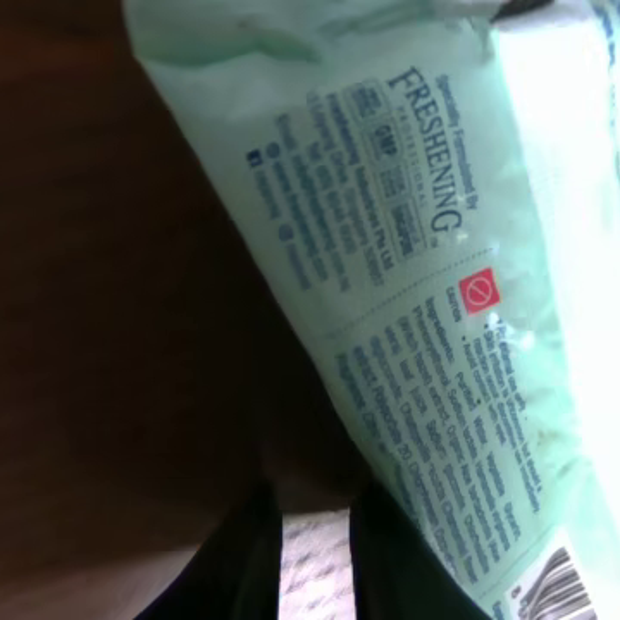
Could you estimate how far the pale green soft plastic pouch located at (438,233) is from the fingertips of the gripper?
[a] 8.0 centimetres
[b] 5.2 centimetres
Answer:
[b] 5.2 centimetres
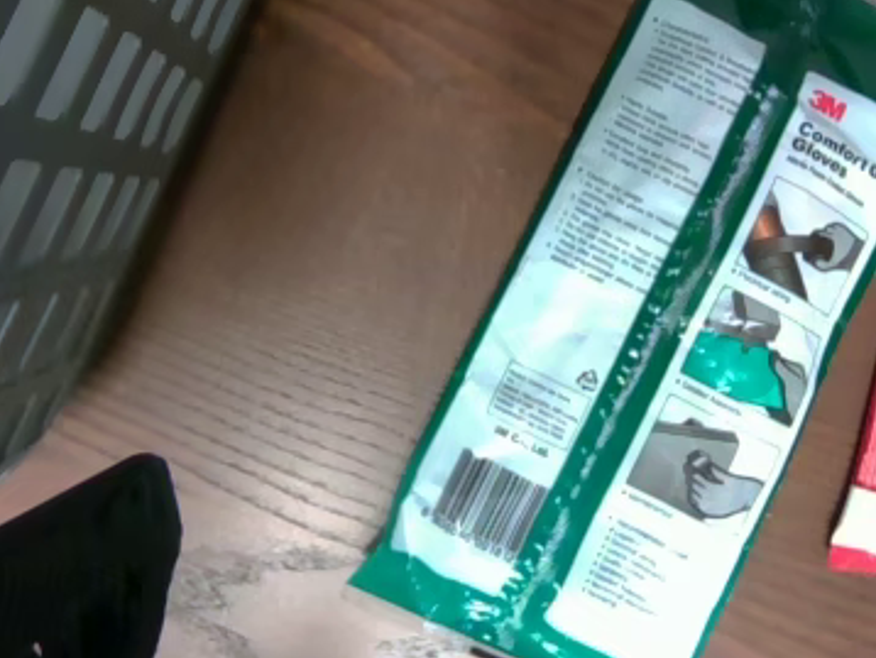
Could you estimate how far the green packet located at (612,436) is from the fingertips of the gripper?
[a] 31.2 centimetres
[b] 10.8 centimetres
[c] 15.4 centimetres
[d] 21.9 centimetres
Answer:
[d] 21.9 centimetres
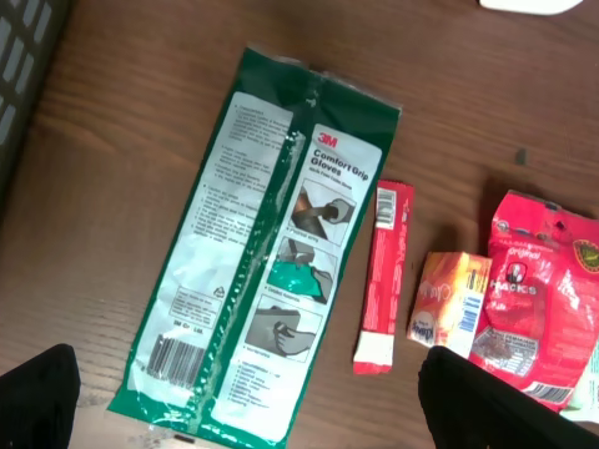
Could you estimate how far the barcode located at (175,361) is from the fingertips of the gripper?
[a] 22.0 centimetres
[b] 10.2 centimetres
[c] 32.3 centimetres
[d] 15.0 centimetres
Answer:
[a] 22.0 centimetres
